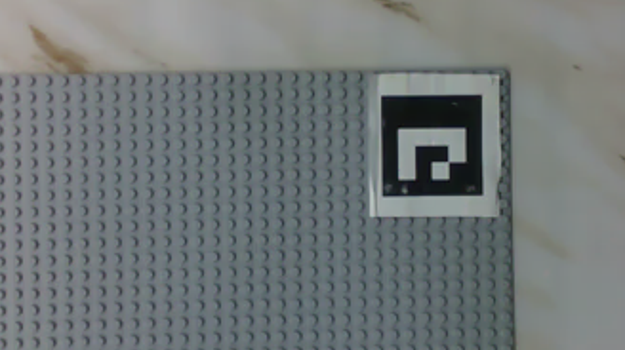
Determine the distance from the spot at pixel (256,212) to the spot at pixel (20,234). I need it in inches. Roughly is fine. ~5 inches
Estimate the distance between the camera and the spot at pixel (267,263). I need it in inches. Roughly is fine. ~17 inches
Tell me the distance from the viewpoint to the spot at pixel (20,234). I need it in inches. Roughly is fine. ~17 inches
Estimate how far from the lens the spot at pixel (462,322) is. I need it in inches. Roughly is fine. ~17 inches
Give me the range from the camera to the spot at pixel (256,212). I need it in inches. Roughly is fine. ~17 inches
